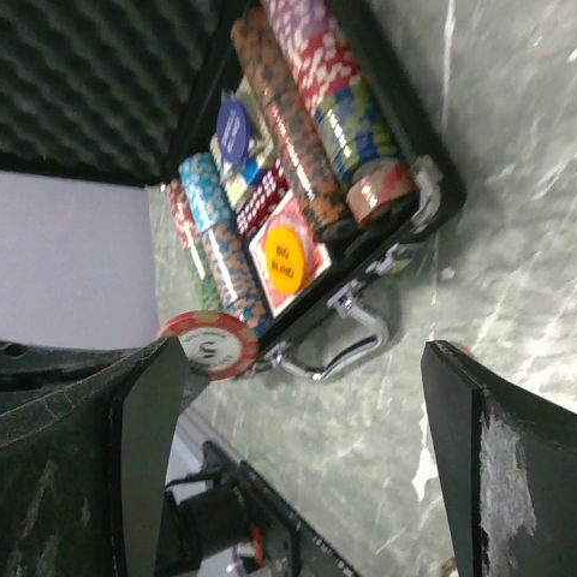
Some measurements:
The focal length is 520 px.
Q: Left or right of the gripper: the yellow disc?
1: left
2: right
A: 1: left
Q: The gripper tips — how far from the case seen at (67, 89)?
1: 554 mm
2: 366 mm
A: 2: 366 mm
Q: Is the gripper going to be short of the yellow disc even after moving 350 mm in the direction it points?
1: Yes
2: No
A: 2: No
